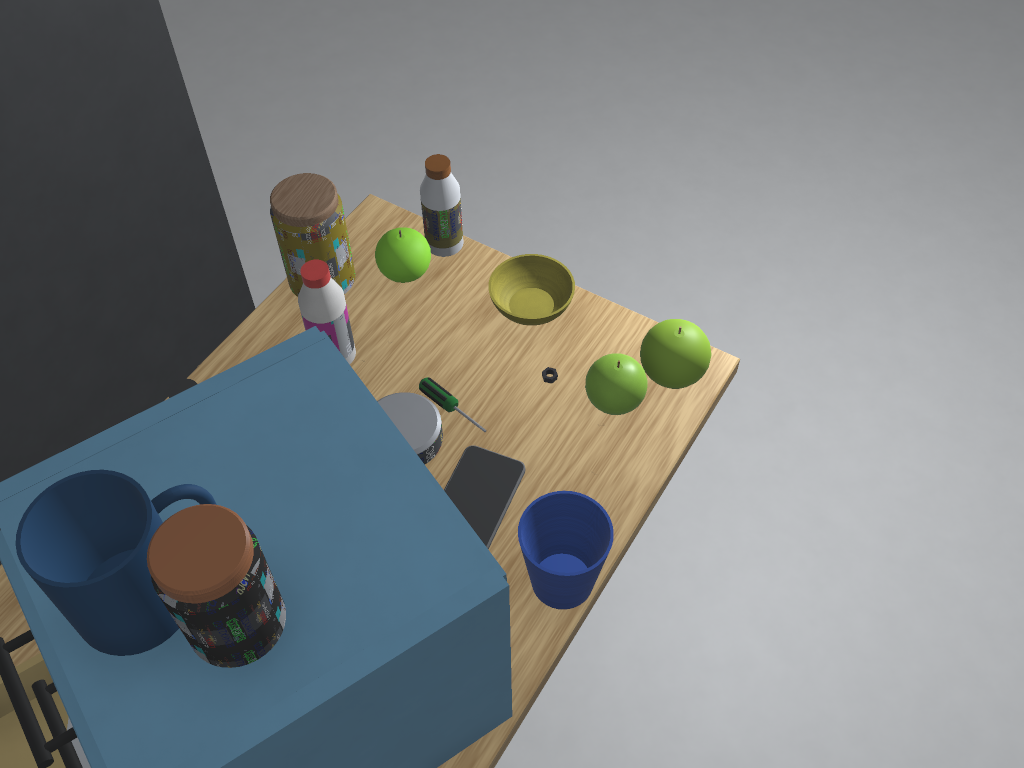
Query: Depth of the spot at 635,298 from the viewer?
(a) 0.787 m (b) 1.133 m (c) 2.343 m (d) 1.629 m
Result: (c) 2.343 m
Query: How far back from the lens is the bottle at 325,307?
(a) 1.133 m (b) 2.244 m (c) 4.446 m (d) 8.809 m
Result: (a) 1.133 m
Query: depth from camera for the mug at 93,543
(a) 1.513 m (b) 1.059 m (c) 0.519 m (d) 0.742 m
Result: (d) 0.742 m
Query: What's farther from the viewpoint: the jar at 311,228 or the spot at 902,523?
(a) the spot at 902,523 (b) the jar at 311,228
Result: (a) the spot at 902,523
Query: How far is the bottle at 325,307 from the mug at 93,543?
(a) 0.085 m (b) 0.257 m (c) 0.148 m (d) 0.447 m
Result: (d) 0.447 m
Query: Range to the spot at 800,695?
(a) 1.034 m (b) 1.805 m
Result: (b) 1.805 m
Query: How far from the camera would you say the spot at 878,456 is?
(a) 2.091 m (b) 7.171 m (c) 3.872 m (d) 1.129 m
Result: (a) 2.091 m
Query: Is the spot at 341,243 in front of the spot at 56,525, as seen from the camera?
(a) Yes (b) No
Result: (b) No
